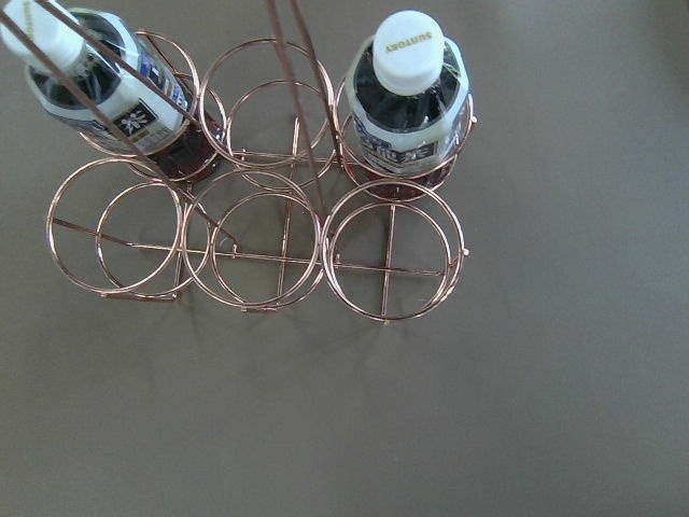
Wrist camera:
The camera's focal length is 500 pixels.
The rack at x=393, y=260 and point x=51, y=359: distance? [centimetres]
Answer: 31.1 cm
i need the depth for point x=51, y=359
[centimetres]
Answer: 43.6 cm
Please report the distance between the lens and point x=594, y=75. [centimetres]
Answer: 44.9 cm
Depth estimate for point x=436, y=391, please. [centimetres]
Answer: 41.5 cm
